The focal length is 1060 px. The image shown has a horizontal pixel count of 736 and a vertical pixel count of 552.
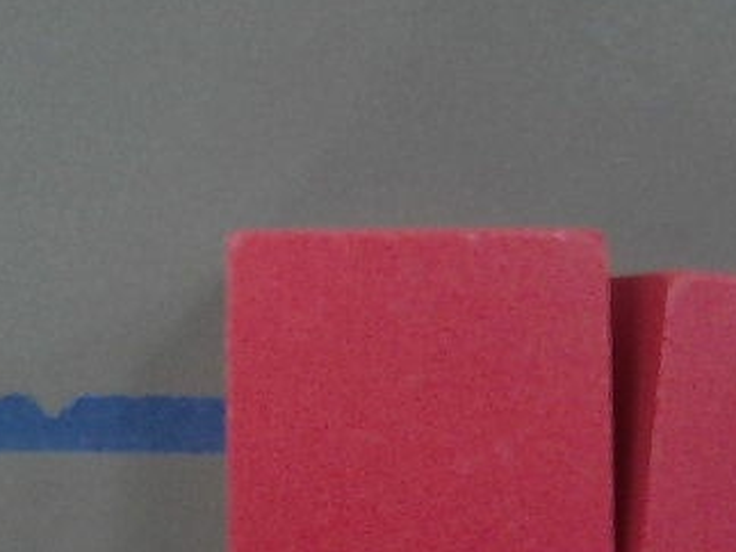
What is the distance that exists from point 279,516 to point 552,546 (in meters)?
0.038

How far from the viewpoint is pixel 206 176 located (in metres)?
0.199

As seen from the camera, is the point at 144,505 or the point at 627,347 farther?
the point at 144,505

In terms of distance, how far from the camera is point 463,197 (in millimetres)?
201

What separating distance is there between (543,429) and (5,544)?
0.343 ft

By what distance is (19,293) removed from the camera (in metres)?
0.195

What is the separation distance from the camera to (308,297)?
0.148 metres

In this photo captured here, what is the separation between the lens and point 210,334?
7.72 inches

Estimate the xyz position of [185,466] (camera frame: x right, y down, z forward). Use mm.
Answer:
(-34, 35, 194)

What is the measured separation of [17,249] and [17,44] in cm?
3.9

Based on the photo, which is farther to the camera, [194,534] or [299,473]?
[194,534]

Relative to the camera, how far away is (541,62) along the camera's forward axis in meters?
0.203

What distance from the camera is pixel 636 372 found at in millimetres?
157

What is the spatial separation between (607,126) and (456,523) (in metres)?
0.091

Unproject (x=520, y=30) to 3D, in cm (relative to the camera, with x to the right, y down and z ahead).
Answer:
(2.9, -4.7, 20.4)

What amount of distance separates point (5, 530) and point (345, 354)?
85mm

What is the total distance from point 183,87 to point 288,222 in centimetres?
3.2

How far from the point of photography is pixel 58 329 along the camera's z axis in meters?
0.195

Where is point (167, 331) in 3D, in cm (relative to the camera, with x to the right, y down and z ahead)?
(-3.7, 1.0, 19.6)

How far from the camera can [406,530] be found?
146 mm
